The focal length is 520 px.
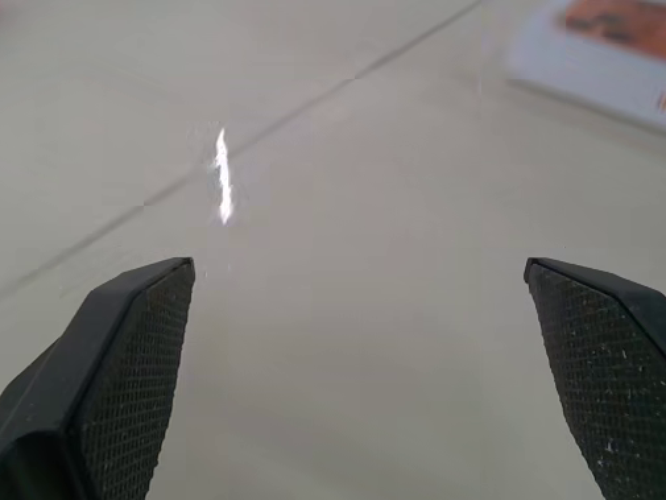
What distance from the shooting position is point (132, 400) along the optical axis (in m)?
0.069

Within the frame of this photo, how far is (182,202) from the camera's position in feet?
0.735

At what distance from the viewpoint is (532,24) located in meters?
0.344

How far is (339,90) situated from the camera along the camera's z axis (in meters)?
0.289

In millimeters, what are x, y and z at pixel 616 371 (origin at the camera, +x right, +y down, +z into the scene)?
(40, 17, 75)

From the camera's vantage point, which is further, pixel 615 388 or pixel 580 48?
pixel 580 48

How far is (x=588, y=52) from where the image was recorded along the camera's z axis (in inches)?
12.33

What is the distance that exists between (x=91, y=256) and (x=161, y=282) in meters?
0.137

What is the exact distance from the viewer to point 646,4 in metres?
0.363

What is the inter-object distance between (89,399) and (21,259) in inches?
6.73

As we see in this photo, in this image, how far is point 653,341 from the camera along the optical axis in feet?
0.223

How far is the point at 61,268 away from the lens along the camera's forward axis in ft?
0.647

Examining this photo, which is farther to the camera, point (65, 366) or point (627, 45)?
point (627, 45)

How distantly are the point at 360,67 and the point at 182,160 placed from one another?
0.126m

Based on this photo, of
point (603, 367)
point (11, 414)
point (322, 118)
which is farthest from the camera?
point (322, 118)

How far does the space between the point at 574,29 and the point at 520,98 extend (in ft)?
0.336

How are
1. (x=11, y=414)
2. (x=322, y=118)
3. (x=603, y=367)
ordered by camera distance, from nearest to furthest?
(x=11, y=414), (x=603, y=367), (x=322, y=118)

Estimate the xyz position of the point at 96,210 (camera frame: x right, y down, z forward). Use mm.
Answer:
(-102, -17, 221)

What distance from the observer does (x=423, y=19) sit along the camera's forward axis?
35.4 cm

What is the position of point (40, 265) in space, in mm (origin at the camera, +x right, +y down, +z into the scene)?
(-114, 6, 198)

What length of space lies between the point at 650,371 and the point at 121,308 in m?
0.071

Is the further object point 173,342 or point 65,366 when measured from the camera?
point 173,342

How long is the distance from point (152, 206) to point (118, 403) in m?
0.170
